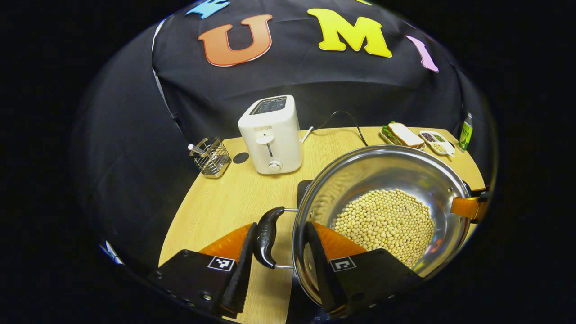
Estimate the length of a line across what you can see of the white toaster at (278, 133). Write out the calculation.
True size: about 10.7 cm
Endpoints: (245, 141), (298, 130)
Apparent size = sqrt((298 - 245)^2 + (141 - 130)^2) = 54 px
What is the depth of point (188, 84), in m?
0.38
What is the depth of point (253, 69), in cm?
38.6
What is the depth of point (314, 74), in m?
0.41
